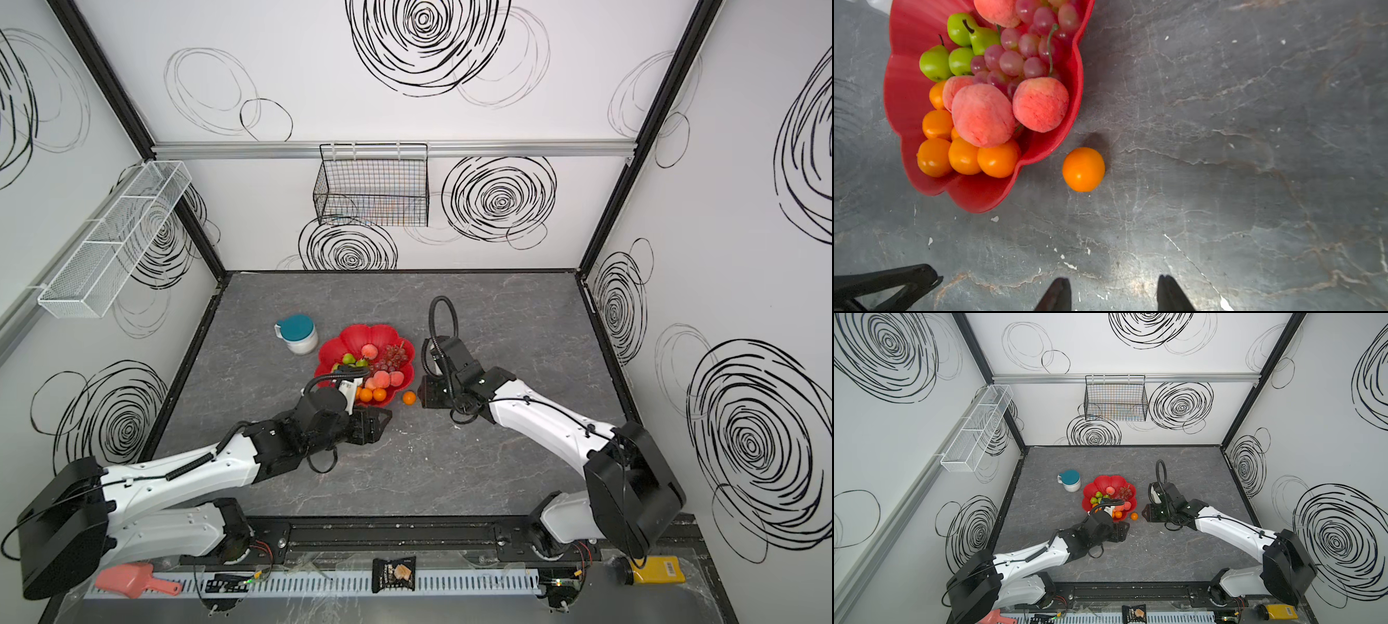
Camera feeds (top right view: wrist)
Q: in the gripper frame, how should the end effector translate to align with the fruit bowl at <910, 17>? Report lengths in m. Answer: left 0.210 / up 0.096
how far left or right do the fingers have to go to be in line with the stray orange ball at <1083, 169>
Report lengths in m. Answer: left 0.019
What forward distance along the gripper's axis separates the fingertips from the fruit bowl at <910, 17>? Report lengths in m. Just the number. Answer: 0.223
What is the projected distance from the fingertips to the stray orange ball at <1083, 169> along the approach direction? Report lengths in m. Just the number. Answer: 0.088
